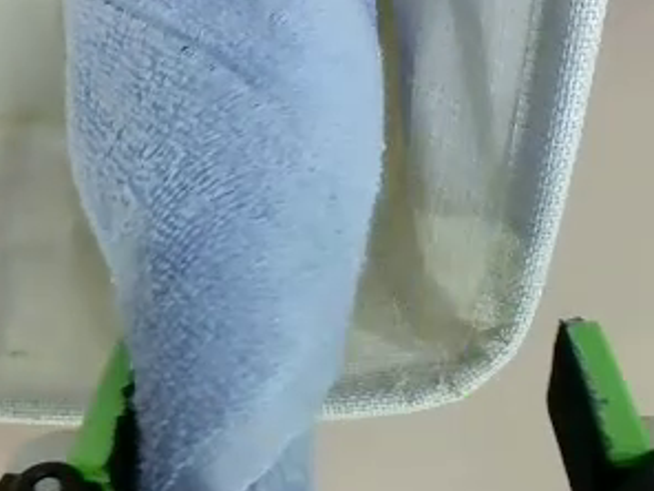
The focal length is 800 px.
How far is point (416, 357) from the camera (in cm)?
20.0
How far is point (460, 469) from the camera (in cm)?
43.7
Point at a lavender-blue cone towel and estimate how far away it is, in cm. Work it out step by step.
Position in the image: (217, 45)
Opposite edges: (69, 113), (381, 108)
Size in pixels = √((381 - 69)² + (113 - 108)²) = 312 px
Actual size ≈ 5.6 cm
Distance from the camera = focal length × actual size / size in pixels = 800 × 5.6 / 312 = 14.4 cm
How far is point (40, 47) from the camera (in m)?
0.26
